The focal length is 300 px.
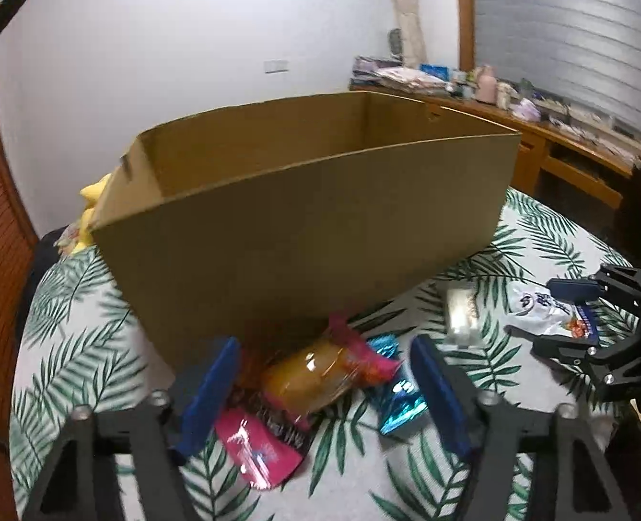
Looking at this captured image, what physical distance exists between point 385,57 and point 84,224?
2.430 meters

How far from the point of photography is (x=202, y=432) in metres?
0.071

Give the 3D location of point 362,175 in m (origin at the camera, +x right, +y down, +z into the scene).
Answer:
(0.020, -0.041, 0.138)

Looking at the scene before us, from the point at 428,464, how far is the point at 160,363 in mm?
188

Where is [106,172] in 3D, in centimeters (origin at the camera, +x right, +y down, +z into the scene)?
(-139.1, -56.8, 147.2)

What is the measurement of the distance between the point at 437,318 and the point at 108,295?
0.302m

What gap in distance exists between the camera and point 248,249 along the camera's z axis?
0.132 m

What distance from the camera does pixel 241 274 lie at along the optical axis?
0.451 ft

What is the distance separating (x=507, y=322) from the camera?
194mm

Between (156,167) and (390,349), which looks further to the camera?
(156,167)

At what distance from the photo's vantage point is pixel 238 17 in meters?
1.354

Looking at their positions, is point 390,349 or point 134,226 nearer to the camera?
point 134,226

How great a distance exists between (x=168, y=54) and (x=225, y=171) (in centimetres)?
170.9

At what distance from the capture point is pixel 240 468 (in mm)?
126

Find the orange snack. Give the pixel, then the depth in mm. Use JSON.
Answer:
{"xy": [315, 375], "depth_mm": 141}

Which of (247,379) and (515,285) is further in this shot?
(515,285)

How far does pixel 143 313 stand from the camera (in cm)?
12.2

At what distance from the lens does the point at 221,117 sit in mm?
292
